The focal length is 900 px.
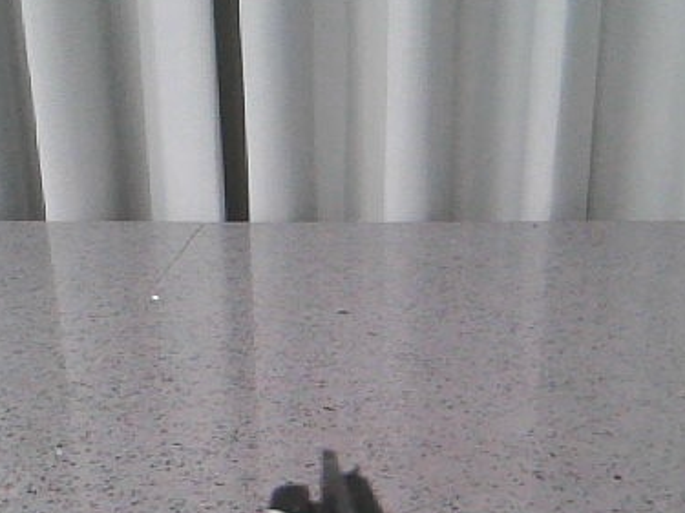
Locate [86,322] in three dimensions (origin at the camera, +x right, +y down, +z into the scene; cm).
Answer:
(-14.9, 3.8, 52.0)

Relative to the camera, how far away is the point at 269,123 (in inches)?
29.20

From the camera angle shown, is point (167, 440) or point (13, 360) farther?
point (13, 360)

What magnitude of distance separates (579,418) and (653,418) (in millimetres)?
32

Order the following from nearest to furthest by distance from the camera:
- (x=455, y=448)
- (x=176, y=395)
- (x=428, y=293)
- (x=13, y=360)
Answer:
(x=455, y=448) → (x=176, y=395) → (x=13, y=360) → (x=428, y=293)

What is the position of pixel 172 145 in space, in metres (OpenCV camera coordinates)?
(-0.142, -0.093, 0.753)

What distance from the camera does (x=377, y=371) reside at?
44.6cm

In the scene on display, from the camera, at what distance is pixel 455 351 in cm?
47.3

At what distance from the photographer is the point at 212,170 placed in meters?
0.755

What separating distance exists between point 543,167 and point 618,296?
0.196 m

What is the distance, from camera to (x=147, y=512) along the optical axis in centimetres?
32.2

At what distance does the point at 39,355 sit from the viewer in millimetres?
470

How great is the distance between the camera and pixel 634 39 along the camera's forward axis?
721 millimetres

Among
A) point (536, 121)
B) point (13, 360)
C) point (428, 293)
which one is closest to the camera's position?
point (13, 360)

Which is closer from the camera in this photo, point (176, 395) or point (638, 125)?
point (176, 395)

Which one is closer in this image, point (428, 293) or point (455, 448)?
point (455, 448)

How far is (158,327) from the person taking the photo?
0.509 m

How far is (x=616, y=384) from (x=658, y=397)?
0.021 meters

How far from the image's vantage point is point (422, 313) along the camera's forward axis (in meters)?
0.531

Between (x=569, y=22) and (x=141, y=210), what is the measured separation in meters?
0.387

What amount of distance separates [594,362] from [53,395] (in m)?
0.266

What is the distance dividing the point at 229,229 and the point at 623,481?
448 mm

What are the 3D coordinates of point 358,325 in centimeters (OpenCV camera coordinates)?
(0.9, 4.0, 51.0)
